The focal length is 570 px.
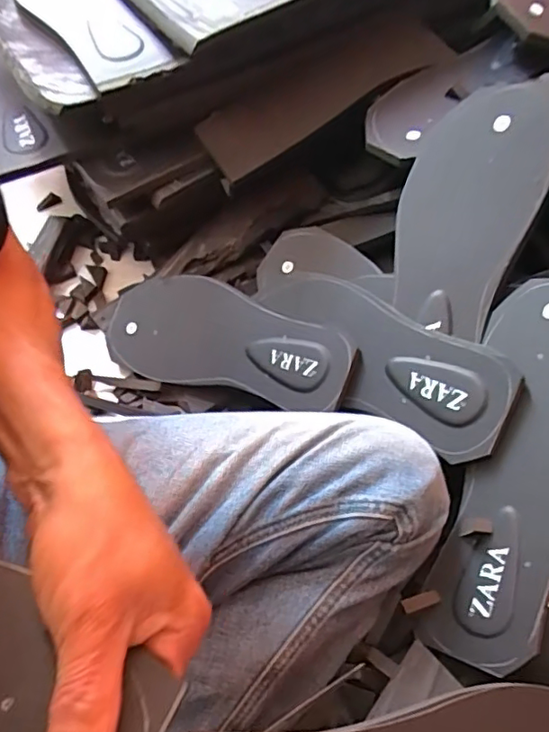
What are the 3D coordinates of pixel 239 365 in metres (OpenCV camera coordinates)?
(-0.030, 0.002, 0.495)

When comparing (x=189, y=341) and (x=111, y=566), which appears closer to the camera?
(x=111, y=566)

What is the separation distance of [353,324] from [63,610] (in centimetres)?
32.1

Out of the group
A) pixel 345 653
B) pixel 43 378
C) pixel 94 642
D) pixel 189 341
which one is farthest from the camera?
pixel 189 341

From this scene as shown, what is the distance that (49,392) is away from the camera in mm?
255

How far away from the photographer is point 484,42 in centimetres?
56.1

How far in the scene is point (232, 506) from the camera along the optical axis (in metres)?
0.344

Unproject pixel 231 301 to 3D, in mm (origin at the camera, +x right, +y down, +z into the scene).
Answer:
(-38, -54, 516)

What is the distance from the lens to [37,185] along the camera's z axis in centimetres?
74.6

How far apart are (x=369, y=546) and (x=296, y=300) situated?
23.1 cm

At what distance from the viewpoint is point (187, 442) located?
0.380m

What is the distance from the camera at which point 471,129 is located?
450 mm

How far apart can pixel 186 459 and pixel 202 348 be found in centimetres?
16.6

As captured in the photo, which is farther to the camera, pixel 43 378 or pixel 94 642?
pixel 43 378

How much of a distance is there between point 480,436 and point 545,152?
0.207m

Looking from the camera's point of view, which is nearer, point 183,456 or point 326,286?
point 183,456

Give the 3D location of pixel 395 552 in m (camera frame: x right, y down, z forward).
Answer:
(0.076, 0.119, 0.347)

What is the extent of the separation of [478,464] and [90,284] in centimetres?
43.5

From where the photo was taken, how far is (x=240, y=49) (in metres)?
0.524

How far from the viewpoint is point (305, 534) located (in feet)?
1.113

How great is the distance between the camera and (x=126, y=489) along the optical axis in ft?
0.761

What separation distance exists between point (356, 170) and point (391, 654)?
1.410 feet

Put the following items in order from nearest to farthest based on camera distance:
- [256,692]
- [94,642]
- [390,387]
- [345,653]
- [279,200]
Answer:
1. [94,642]
2. [256,692]
3. [345,653]
4. [390,387]
5. [279,200]
